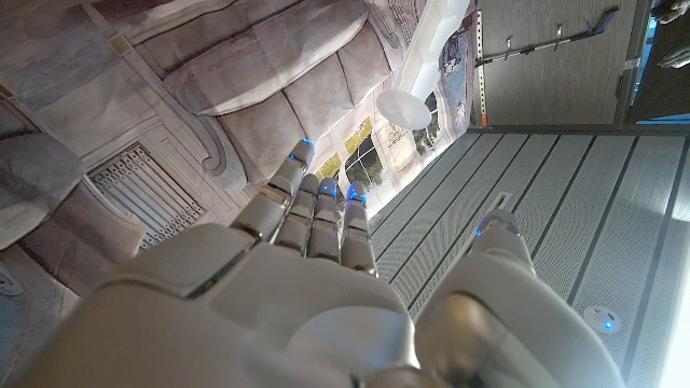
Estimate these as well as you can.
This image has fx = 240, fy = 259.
Distance of the spot at (460, 96) from the lens? (in feet) Reply in plain English.
Its depth is about 3.6 feet.
Roughly how far is the spot at (532, 97) from the spot at (320, 108) in the actual scene? (in feet) Reply in plain English.
Best guess: 6.8 feet.
Looking at this photo, what's the depth of the spot at (512, 41)? (in feet) Reply in plain English.
5.9 feet.
Range to the spot at (413, 227)? (in feet) Reply in plain English.
The camera is 5.9 feet from the spot at (413, 227).
Does the spot at (320, 108) or the spot at (413, 189) sit farther from the camera? Reply in plain English.
That would be the spot at (413, 189).
Does the spot at (532, 97) fall at a range of less than 14 feet from the camera?
Yes
Give me the depth of the spot at (278, 165). (in feet) Reply in plain English.
About 1.9 feet from the camera.
The spot at (413, 189) and the spot at (460, 96): distance? (in feet) Reply in plain English.
Looks like 3.6 feet.
